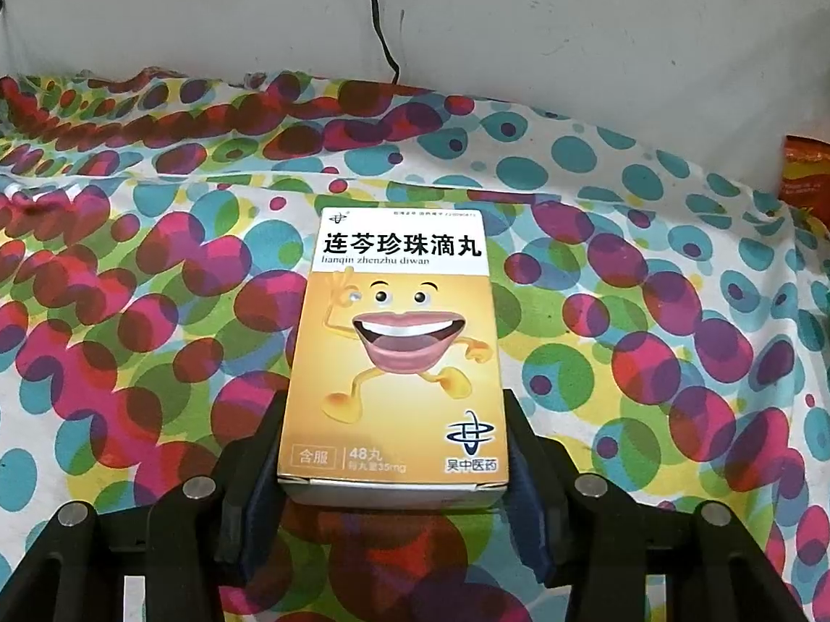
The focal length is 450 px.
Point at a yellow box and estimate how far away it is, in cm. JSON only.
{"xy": [396, 392], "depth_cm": 10.0}
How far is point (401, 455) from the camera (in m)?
0.09
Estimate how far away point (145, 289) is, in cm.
15.5
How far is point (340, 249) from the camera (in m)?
0.13
